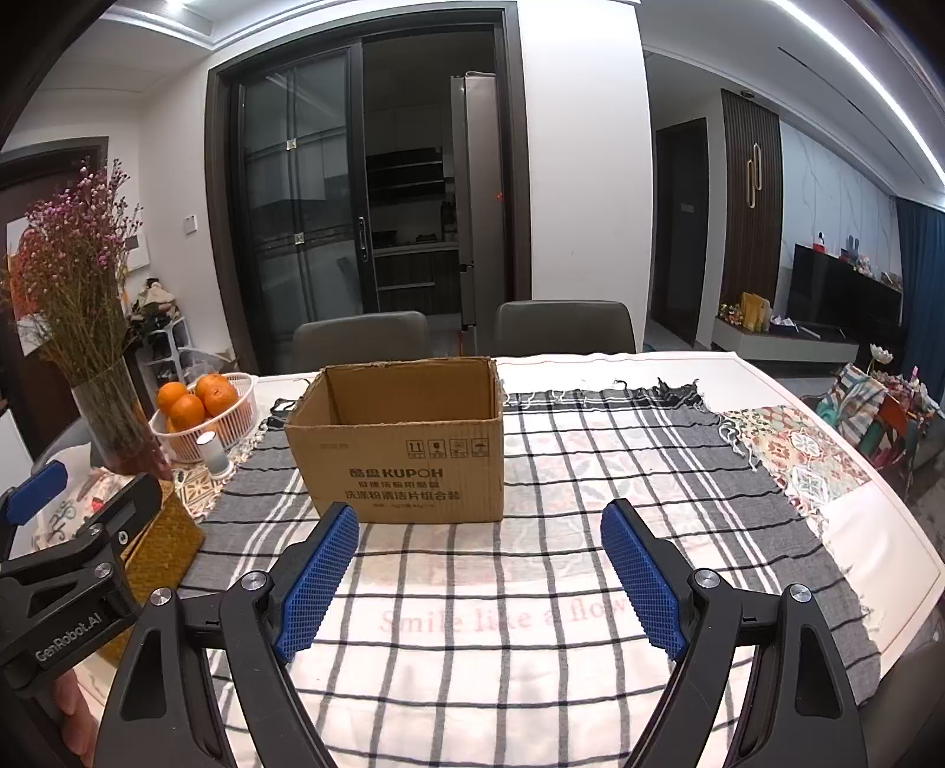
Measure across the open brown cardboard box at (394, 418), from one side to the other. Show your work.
Real span ≈ 20.6 cm
Edge pixels: (394, 361), (394, 523)
Span in the image = 523 - 361 = 162 px
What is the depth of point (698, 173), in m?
2.21
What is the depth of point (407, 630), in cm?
29.8
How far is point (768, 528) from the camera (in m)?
0.35
